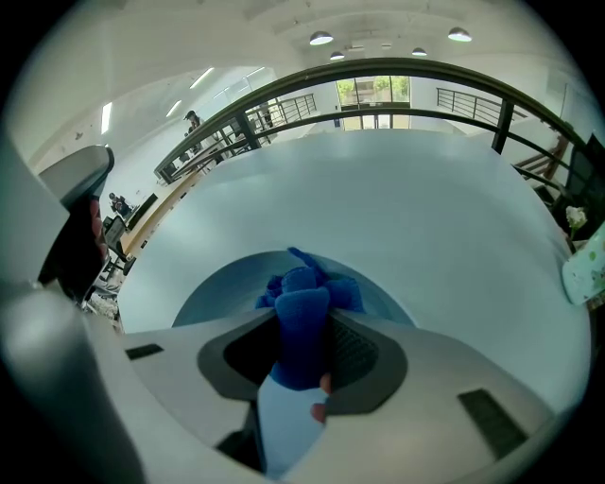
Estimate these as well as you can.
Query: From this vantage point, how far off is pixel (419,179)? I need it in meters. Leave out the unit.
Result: 0.198
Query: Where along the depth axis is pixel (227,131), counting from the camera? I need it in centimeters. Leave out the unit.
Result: 266.7
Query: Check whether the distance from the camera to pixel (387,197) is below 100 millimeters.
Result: No.
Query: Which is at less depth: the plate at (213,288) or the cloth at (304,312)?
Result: cloth
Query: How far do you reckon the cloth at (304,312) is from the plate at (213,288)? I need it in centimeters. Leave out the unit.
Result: 12.3
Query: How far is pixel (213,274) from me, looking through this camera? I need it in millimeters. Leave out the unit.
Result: 145
